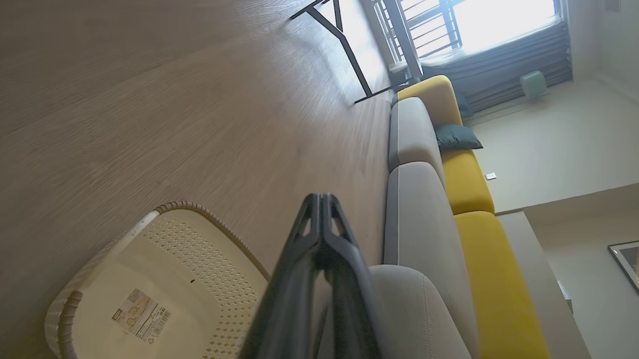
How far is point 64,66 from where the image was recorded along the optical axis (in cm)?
43.7

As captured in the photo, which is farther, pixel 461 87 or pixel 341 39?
pixel 461 87

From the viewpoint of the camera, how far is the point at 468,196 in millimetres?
2007

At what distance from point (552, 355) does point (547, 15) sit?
3344 millimetres

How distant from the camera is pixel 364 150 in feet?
5.410

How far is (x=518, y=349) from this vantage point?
121.8 centimetres

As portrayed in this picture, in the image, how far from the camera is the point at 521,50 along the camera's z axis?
281.5 cm

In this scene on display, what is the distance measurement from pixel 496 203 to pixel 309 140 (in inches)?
76.71

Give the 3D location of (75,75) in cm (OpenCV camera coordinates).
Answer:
(-41.8, -17.8, 44.6)

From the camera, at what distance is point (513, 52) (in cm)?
285.5

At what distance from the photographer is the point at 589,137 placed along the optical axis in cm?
219.5

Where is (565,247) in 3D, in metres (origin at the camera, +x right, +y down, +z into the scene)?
(1.830, 0.508, 1.896)

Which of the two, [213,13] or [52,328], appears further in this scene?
[213,13]

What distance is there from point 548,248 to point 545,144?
1.040 metres

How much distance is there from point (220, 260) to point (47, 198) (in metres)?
0.263

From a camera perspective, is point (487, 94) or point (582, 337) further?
point (487, 94)

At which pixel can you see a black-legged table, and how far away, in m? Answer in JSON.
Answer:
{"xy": [357, 66], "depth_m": 1.617}

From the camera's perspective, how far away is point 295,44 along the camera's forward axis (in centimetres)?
121.5
